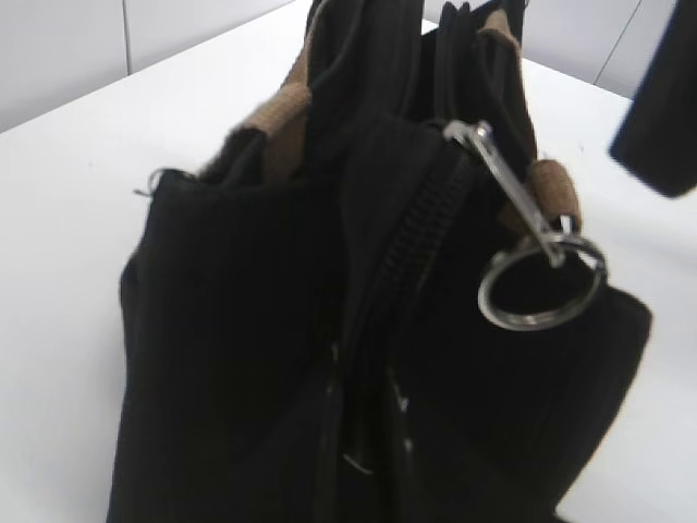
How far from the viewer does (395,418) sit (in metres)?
0.085

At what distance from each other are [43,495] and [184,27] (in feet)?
1.405

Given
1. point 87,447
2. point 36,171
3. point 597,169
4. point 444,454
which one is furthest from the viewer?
point 597,169

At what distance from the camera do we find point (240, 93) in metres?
0.450

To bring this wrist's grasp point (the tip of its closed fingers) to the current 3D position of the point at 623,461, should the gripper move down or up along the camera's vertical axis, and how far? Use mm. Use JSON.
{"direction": "down", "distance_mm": 76}

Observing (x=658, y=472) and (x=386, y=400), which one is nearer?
(x=386, y=400)

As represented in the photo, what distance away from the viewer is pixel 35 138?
0.349 m

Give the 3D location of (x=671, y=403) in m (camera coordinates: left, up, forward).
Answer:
(-0.179, -0.088, 0.303)

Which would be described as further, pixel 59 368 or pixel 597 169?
pixel 597 169

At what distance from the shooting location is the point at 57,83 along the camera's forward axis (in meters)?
0.410

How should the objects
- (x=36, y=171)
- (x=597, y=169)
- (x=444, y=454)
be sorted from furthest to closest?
(x=597, y=169) → (x=36, y=171) → (x=444, y=454)

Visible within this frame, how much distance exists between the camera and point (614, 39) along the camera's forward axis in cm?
63.0

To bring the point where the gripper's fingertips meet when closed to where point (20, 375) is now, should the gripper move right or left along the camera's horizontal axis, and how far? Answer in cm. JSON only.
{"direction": "left", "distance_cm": 14.8}

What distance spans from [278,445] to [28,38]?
0.427 meters

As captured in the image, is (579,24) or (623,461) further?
(579,24)

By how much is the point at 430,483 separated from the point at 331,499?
13 mm

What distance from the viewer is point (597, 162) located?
0.489 metres

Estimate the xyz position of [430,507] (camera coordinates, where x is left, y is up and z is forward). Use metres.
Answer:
(-0.009, -0.031, 0.064)

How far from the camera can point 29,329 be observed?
253 mm

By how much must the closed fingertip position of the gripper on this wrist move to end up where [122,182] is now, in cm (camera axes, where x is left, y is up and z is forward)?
(14.6, 7.3, 21.7)

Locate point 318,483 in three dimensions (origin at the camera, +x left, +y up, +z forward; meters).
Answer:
(0.004, -0.030, 0.069)

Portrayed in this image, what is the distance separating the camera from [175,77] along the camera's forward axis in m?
0.440

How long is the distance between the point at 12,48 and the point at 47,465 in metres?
0.309

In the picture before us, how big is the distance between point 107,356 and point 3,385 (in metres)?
0.042

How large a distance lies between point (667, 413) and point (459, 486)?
286mm

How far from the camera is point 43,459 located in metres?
0.216

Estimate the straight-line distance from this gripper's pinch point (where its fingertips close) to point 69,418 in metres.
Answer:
0.169
